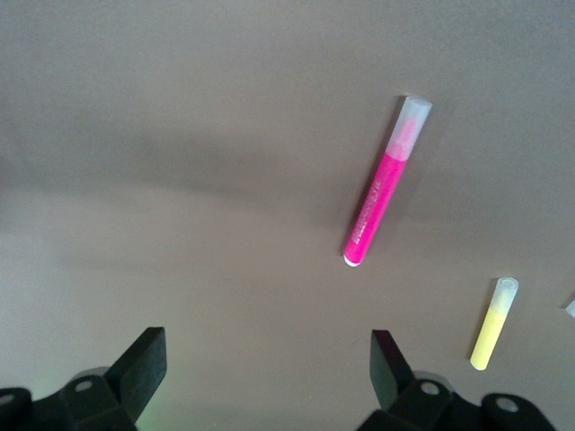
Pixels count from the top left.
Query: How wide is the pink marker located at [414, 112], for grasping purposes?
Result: 0.6 in.
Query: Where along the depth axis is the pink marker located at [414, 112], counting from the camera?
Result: 8.0 in.
